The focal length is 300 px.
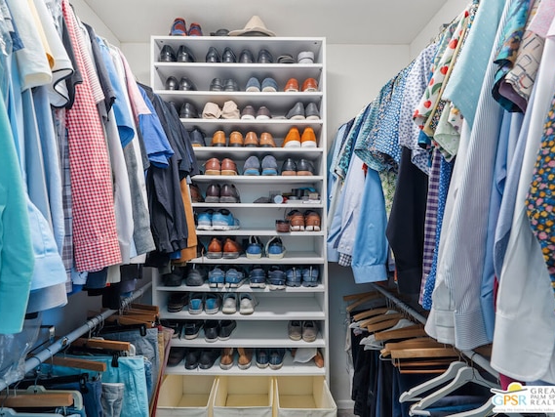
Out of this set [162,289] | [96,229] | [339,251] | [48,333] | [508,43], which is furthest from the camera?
[162,289]

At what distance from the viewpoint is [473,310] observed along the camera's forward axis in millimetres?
591

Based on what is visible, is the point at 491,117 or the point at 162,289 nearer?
the point at 491,117

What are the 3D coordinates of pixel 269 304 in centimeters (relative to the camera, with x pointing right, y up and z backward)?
(-5, -59, -187)

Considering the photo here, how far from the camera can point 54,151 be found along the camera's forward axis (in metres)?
0.60

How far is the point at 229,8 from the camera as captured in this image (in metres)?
1.72

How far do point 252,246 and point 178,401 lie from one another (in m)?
0.98

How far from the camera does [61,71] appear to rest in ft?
1.92

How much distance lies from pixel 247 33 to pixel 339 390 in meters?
2.29

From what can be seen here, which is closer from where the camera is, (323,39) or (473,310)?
(473,310)

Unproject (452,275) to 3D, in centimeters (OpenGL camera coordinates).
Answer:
(33, -13, -58)

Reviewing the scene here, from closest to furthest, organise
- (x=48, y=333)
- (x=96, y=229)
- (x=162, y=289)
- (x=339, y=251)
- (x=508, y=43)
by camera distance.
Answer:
(x=508, y=43) → (x=96, y=229) → (x=48, y=333) → (x=339, y=251) → (x=162, y=289)

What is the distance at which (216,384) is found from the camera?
1567 mm

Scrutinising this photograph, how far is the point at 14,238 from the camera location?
0.43 meters

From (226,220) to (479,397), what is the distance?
129 cm

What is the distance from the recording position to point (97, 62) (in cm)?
79

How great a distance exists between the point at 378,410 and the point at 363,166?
36.5 inches

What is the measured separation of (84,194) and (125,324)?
88cm

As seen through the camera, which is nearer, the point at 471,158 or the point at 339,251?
the point at 471,158

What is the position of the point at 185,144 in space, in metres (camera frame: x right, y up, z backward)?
(-0.42, 0.30, -1.39)

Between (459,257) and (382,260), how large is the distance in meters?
0.52

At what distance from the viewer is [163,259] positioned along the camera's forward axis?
1194 millimetres

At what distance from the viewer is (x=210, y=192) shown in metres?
1.74
